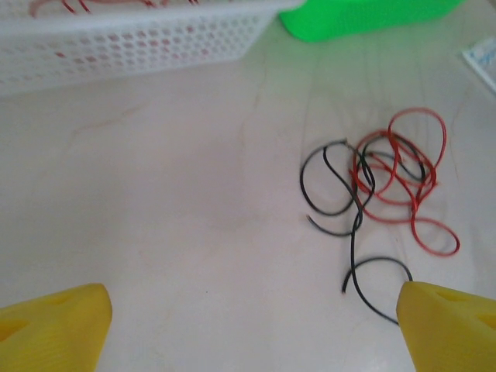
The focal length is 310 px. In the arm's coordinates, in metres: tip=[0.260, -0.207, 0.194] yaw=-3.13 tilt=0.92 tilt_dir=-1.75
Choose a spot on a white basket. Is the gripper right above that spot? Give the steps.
White basket: pixel (56, 48)
Going straight down, the gripper lands at: (200, 319)
Gap right in the picture ≈ -0.125 m
Gap up in the picture ≈ 0.175 m
Picture right, in the arm's axes = (cos(yaw), sin(yaw)) = (cos(-3.13), sin(-3.13)) = (-1.000, -0.012)
Picture up, in the arm's axes = (-sin(yaw), cos(yaw)) = (0.012, -1.000)
Move = gap right × picture right + gap up × picture up = -0.125 × (-1.000, -0.012) + 0.175 × (0.012, -1.000) = (0.127, -0.173) m
Target = tip + move = (0.260, -0.207) + (0.127, -0.173) = (0.387, -0.380) m
Distance to move = √(0.127² + (-0.173)²) = 0.215 m
Lined up (within 0.02 m)? 0.215 ≥ 0.02, so no
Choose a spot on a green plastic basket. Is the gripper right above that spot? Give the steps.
Green plastic basket: pixel (322, 19)
Going straight down, the gripper lands at: (200, 319)
Gap right in the picture ≈ 0.108 m
Gap up in the picture ≈ 0.302 m
Picture right, in the arm's axes = (cos(yaw), sin(yaw)) = (cos(-3.13), sin(-3.13)) = (-1.000, -0.012)
Picture up, in the arm's axes = (-sin(yaw), cos(yaw)) = (0.012, -1.000)
Move = gap right × picture right + gap up × picture up = 0.108 × (-1.000, -0.012) + 0.302 × (0.012, -1.000) = (-0.104, -0.303) m
Target = tip + move = (0.260, -0.207) + (-0.104, -0.303) = (0.156, -0.510) m
Distance to move = √((-0.104)² + (-0.303)²) = 0.320 m
Lined up (within 0.02 m)? 0.320 ≥ 0.02, so no
